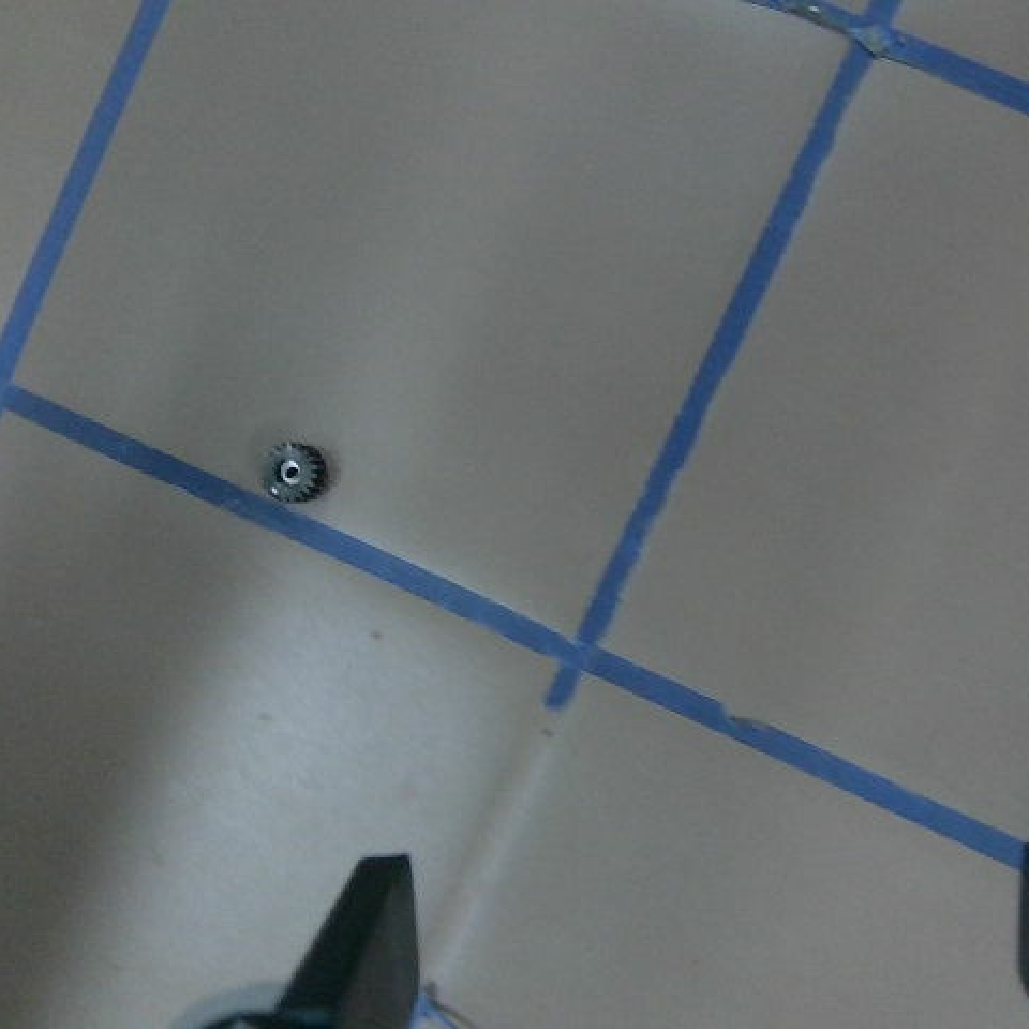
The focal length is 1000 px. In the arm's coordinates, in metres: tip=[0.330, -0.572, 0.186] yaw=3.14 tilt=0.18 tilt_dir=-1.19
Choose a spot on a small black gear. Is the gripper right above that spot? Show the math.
Small black gear: at (296, 466)
Where the gripper would land: (711, 709)
Offset right in the picture ≈ -0.148 m
Offset up in the picture ≈ 0.091 m
Picture right, in the arm's axes = (cos(yaw), sin(yaw)) = (cos(3.14), sin(3.14)) = (-1.000, 0.002)
Picture up, in the arm's axes = (-sin(yaw), cos(yaw)) = (-0.002, -1.000)
Move = offset right × picture right + offset up × picture up = -0.148 × (-1.000, 0.002) + 0.091 × (-0.002, -1.000) = (0.148, -0.091) m
Target = tip + move = (0.330, -0.572) + (0.148, -0.091) = (0.478, -0.663) m
Length of the move = √(0.148² + (-0.091)²) = 0.174 m
Lined up (within 0.02 m)? 0.174 ≥ 0.02, so no
